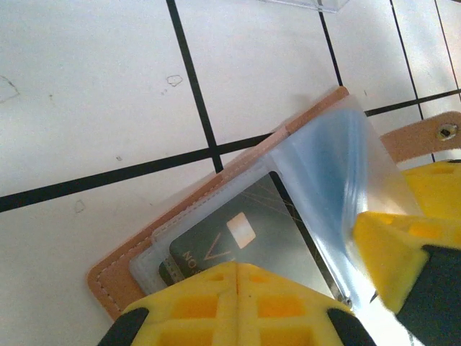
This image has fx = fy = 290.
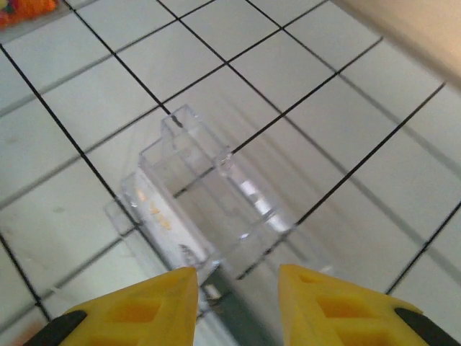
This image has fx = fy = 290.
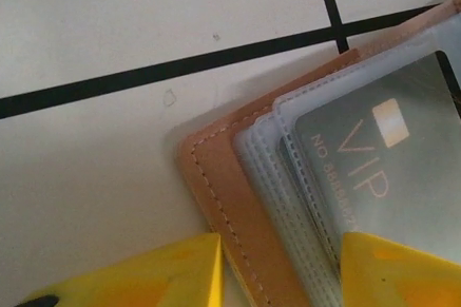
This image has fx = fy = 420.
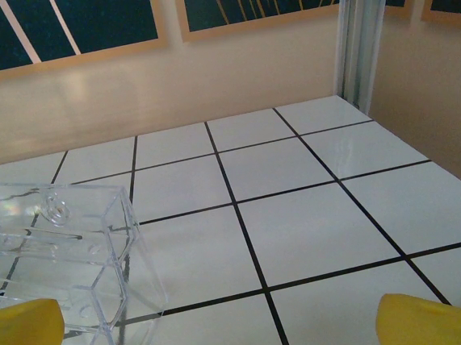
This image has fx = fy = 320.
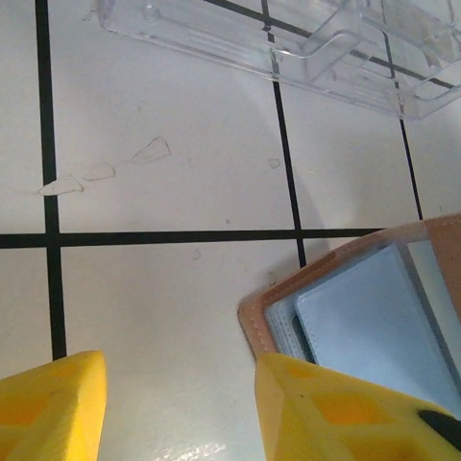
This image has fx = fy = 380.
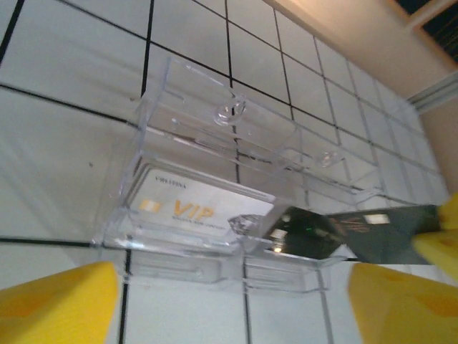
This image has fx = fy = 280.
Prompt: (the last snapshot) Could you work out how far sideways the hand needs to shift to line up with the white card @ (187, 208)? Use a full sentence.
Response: To line the gripper up with the white card @ (187, 208), it needs to move 0.027 metres left.

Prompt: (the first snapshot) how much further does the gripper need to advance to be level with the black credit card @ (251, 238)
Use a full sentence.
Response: The fingertips would come level with the black credit card @ (251, 238) after a forward move of 0.016 metres.

